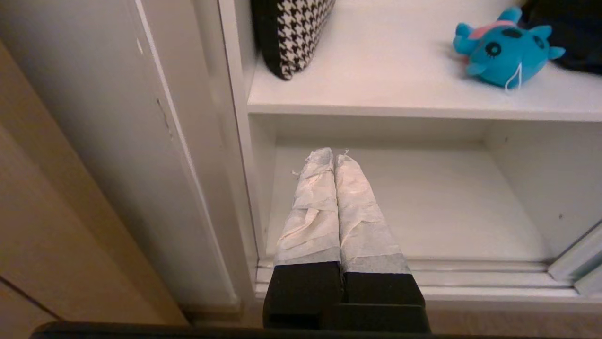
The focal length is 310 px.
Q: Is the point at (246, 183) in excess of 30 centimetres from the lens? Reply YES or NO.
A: YES.
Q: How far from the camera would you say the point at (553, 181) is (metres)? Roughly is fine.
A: About 0.78 metres.
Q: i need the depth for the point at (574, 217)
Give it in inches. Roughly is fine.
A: About 28 inches.
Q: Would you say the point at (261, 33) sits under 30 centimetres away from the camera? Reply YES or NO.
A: NO.
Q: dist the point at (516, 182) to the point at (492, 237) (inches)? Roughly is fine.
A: About 9 inches.
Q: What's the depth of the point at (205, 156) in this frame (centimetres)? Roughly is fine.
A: About 39 centimetres.
